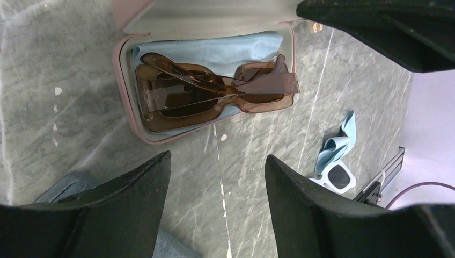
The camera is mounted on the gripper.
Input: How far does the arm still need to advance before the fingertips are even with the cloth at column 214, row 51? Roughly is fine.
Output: About 75 millimetres
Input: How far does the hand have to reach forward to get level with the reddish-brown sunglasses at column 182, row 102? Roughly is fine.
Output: About 26 millimetres
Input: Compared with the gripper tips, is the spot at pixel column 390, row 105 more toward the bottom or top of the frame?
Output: Top
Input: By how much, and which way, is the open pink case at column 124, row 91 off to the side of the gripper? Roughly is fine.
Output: Left by 58 millimetres
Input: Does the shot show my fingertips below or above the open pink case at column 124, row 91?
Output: Below
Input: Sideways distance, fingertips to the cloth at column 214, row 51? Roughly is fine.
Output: Left by 4 millimetres
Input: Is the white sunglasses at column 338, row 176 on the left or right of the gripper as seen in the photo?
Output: Right
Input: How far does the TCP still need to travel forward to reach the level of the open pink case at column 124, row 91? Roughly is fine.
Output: About 28 millimetres
